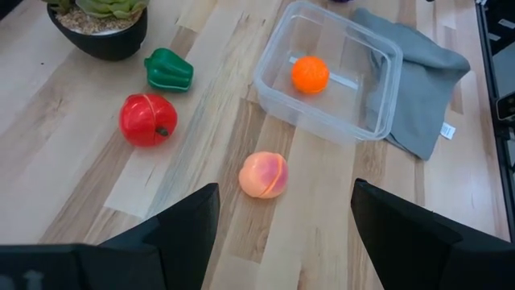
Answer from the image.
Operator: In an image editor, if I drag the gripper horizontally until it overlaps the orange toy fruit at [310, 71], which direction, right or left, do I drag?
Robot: Right.
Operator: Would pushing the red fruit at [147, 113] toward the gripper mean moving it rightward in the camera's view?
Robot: Yes.
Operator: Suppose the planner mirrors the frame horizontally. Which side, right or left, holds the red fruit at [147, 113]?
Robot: Right.
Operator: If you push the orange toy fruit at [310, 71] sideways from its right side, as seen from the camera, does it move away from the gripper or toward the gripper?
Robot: Toward the gripper.
